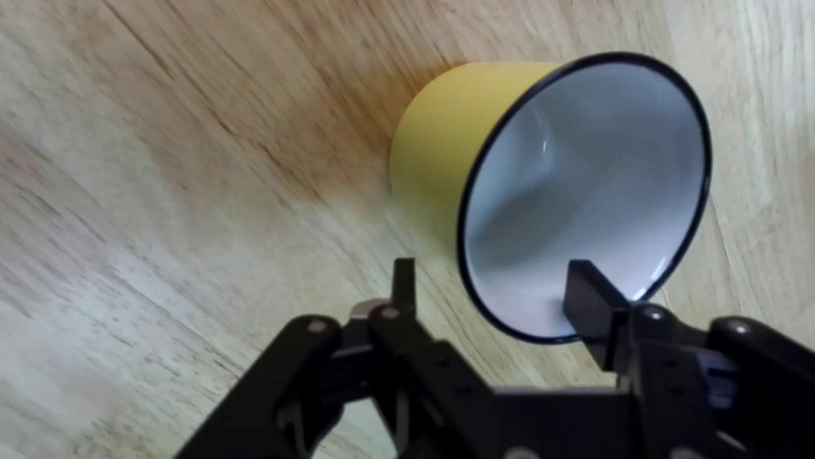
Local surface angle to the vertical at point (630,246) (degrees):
21
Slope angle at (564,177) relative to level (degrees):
71
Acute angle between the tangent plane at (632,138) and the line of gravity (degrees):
15
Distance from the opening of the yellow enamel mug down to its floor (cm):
7.2
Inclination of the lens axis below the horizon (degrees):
60
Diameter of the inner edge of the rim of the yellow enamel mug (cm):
9.3
